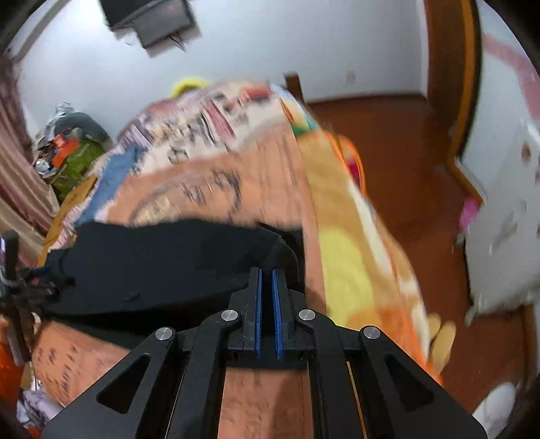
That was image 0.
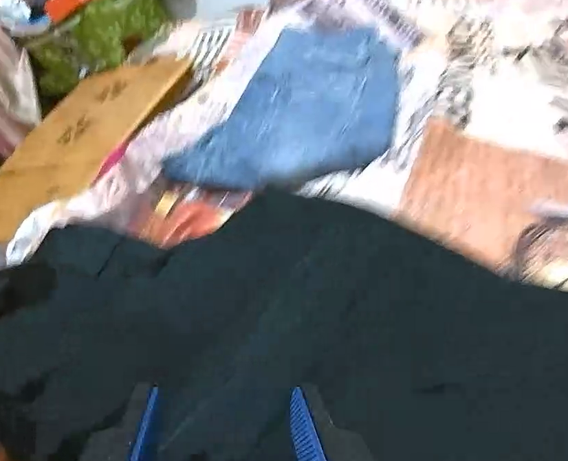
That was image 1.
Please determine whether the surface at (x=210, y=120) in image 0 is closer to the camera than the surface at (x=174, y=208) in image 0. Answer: nope
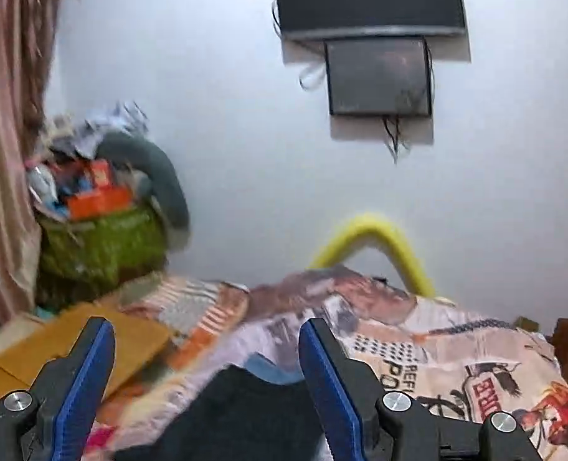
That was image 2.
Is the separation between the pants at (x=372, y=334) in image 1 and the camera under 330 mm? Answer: yep
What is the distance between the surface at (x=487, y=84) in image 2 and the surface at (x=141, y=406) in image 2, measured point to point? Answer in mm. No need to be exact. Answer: 1529 mm
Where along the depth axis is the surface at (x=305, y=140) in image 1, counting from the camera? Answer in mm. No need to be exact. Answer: 432 mm
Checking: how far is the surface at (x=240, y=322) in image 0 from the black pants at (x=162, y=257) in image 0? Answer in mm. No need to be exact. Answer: 208 mm
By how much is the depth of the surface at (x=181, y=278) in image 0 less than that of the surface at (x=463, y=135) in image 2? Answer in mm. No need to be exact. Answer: 1146 mm
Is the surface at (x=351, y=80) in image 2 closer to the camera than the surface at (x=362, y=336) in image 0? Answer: nope
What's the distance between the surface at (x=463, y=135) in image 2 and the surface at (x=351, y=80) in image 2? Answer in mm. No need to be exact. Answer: 491 mm
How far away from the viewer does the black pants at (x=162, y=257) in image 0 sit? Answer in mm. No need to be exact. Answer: 243 mm
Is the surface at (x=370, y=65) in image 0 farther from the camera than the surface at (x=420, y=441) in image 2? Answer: yep
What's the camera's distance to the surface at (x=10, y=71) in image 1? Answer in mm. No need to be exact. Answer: 1383 mm
